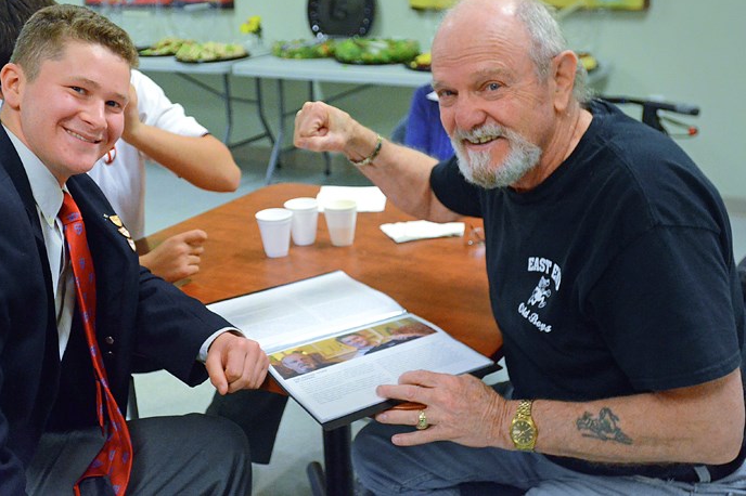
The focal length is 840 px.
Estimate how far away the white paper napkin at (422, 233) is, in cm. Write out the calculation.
Edges: (384, 233), (465, 224)
Actual size ≈ 19.4 cm
Apparent size = sqrt((465 - 384)^2 + (233 - 224)^2) = 81 px
Distance = focal length * actual size / apparent size = 840 * 19.4 / 81 = 201.2 cm
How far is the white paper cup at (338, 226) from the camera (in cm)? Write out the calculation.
Edges: (340, 199), (340, 247)
Actual size ≈ 10.9 cm
Apparent size = 247 - 199 = 48 px
Distance = focal length * actual size / apparent size = 840 * 10.9 / 48 = 190.8 cm
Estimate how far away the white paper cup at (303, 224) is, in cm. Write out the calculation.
Edges: (301, 197), (301, 246)
Actual size ≈ 11.5 cm
Apparent size = 246 - 197 = 49 px
Distance = focal length * actual size / apparent size = 840 * 11.5 / 49 = 197.1 cm
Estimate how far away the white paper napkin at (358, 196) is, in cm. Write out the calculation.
Edges: (316, 199), (386, 199)
Actual size ≈ 18.8 cm
Apparent size = 386 - 316 = 70 px
Distance = focal length * actual size / apparent size = 840 * 18.8 / 70 = 225.6 cm
